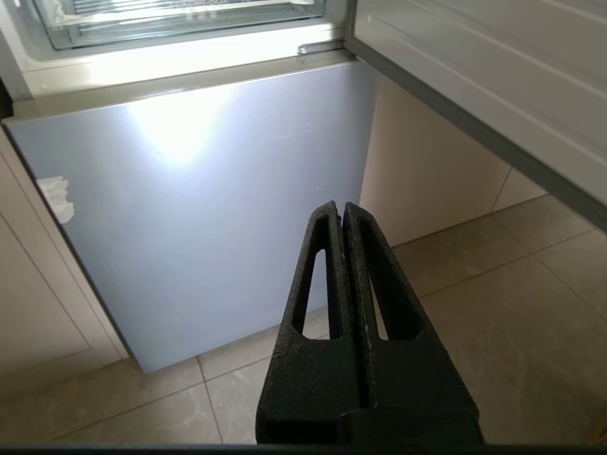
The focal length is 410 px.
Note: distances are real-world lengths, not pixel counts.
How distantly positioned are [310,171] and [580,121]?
20.28 inches

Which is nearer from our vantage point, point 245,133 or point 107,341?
point 245,133

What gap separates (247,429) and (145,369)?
0.309 m

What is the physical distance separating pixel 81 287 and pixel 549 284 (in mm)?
1368

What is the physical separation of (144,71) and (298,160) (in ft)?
1.036

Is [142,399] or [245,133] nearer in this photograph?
[245,133]

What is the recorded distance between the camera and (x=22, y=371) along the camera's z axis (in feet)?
3.326

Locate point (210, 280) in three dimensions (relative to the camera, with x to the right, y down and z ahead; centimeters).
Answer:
(-21.1, 12.0, 94.5)

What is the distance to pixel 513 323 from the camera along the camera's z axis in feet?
4.050

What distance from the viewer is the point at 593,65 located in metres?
0.384

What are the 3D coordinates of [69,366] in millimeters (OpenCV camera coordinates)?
(-610, 363, 1072)

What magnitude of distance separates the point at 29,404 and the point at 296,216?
0.846m

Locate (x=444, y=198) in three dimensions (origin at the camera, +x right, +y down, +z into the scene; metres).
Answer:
(0.432, -0.092, 1.251)

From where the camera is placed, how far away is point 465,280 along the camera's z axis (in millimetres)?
1343

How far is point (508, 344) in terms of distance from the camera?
1.188m

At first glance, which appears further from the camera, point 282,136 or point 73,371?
point 73,371

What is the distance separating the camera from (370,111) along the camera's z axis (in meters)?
0.816

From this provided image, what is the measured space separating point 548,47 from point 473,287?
1.029 m

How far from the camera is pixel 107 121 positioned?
0.619 m

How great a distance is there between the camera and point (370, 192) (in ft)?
3.575

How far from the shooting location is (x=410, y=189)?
1153 mm
